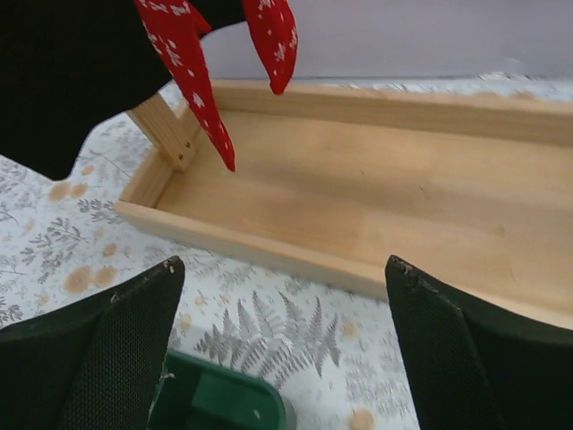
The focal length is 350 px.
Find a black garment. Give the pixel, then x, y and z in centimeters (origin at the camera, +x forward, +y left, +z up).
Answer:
(63, 81), at (28.7, 18.5, 11.4)

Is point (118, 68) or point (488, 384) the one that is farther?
point (118, 68)

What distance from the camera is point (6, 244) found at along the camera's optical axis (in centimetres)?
53.0

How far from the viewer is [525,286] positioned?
0.324m

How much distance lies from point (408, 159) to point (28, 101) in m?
0.382

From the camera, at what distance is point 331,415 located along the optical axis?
1.044ft

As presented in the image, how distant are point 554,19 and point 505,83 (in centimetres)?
8.2

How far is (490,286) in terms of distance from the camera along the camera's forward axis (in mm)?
332

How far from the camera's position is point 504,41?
1.457 feet

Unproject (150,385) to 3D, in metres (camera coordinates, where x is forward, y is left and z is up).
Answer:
(0.113, 0.044, -0.054)

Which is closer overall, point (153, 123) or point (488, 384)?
point (488, 384)

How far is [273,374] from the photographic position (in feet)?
1.140

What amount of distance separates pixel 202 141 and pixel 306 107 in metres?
0.165

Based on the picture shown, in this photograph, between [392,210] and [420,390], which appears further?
[392,210]

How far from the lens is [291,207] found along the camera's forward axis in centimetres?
43.2

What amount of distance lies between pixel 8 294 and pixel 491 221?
61.7 centimetres

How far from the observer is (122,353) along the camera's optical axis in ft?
0.307

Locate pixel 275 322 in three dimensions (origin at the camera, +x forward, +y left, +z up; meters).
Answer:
(0.372, 0.012, -0.110)
